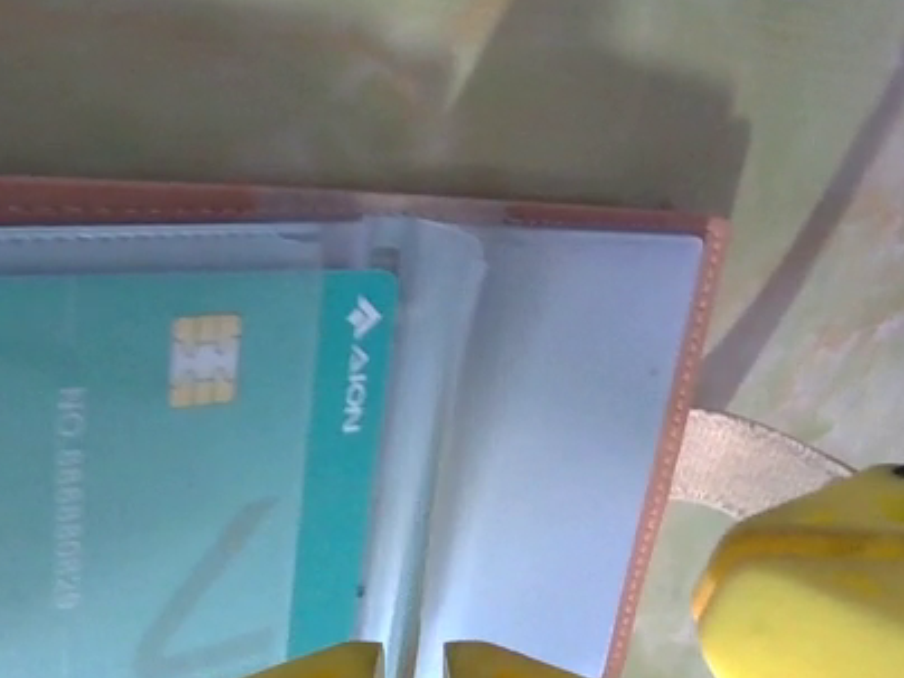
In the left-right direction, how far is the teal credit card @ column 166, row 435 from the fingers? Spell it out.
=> Three centimetres to the left.
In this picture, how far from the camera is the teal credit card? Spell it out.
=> Ten centimetres.
